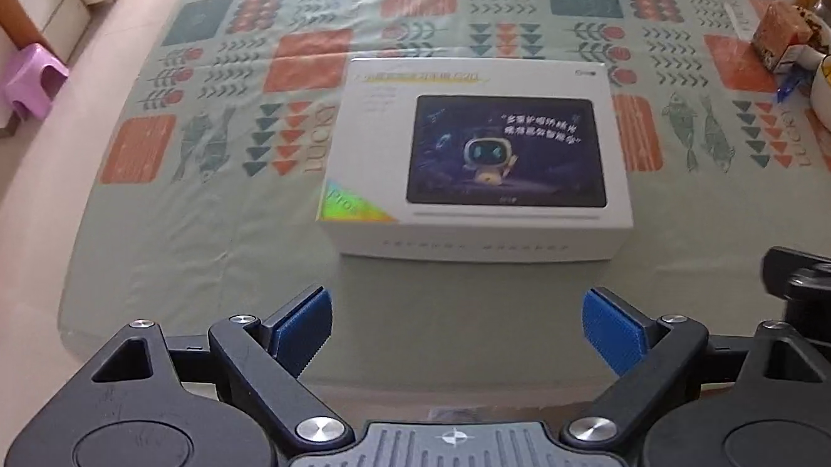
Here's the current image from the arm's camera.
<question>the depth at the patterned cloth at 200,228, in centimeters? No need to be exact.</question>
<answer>Close to 43 cm.</answer>
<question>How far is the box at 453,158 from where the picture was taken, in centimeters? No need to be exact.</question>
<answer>The box at 453,158 sits about 38 cm away.</answer>
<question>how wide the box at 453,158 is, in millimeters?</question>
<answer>Probably around 247 mm.</answer>
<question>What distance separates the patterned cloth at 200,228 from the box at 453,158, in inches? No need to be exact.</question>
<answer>That's roughly 11 in.</answer>
